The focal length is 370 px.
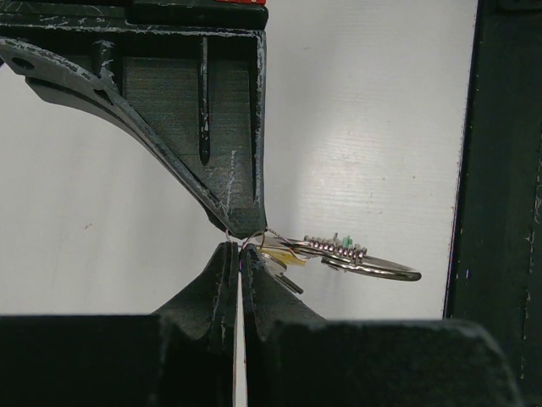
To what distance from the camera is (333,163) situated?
0.41 meters

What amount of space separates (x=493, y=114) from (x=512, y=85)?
34 mm

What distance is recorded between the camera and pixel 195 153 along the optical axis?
0.15 meters

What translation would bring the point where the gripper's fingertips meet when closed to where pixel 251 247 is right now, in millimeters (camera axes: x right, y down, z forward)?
(5, -4, -13)

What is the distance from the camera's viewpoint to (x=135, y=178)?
44.1 centimetres

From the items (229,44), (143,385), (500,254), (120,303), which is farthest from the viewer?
(120,303)

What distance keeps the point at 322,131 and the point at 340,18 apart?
13.0cm

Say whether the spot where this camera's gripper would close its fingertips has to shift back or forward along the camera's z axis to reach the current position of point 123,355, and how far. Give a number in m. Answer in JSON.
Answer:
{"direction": "back", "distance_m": 0.118}

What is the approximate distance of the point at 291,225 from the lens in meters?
0.41

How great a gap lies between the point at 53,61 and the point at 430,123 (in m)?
0.36

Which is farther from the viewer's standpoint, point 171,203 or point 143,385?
point 171,203

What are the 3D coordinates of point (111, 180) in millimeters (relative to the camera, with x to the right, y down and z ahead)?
(-200, -29, 447)

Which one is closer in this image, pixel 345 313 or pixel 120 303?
pixel 345 313

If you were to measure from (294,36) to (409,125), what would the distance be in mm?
164

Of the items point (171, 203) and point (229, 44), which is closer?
point (229, 44)

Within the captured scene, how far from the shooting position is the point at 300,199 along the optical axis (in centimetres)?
40.7

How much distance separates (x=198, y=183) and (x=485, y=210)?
1.092ft

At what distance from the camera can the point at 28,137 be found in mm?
472

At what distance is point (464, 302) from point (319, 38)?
12.47 inches

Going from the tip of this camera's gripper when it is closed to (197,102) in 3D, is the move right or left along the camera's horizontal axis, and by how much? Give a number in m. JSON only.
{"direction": "left", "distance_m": 0.018}

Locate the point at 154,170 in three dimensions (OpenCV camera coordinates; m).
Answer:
(-0.142, -0.040, 0.438)

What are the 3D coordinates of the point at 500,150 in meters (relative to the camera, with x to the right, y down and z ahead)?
(0.227, -0.053, 0.380)

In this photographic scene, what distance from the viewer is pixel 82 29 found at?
13.1 centimetres

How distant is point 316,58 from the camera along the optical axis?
1.367ft

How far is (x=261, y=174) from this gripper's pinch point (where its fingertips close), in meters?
0.03

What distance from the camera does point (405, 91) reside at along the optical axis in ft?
1.31

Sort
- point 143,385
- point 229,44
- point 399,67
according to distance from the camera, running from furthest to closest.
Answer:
1. point 399,67
2. point 229,44
3. point 143,385
